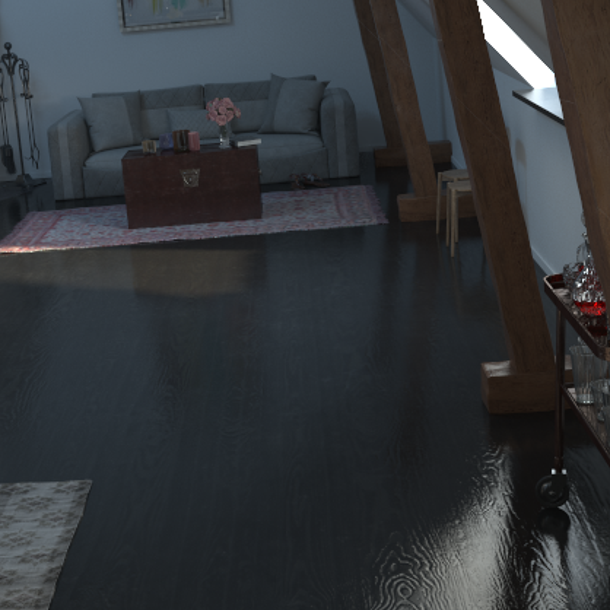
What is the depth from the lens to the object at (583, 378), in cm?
371.5
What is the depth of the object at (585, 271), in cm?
348.0
